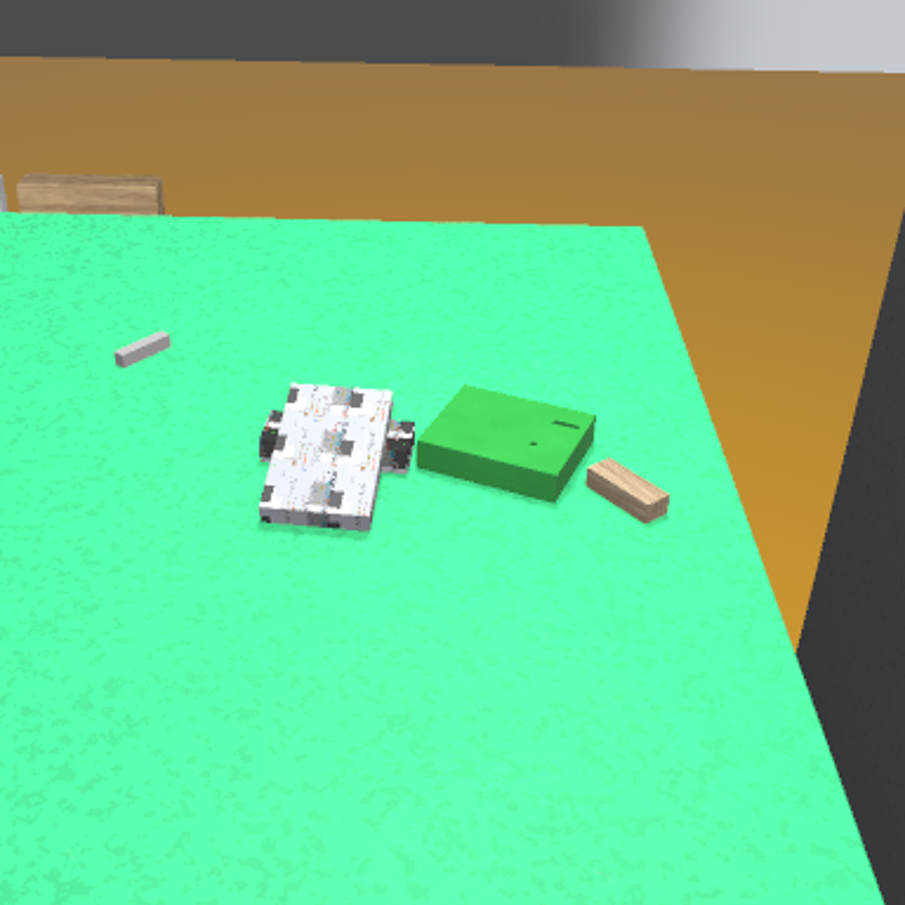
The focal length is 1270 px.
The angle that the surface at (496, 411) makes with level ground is 0°.
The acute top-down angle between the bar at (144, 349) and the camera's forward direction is 37°.
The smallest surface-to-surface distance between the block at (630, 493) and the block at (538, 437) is 1.5 cm.
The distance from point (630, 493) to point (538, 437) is 10.0 cm.
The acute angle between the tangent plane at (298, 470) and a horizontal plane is 14°.
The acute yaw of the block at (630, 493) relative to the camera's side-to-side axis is 51°.
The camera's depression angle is 32°.
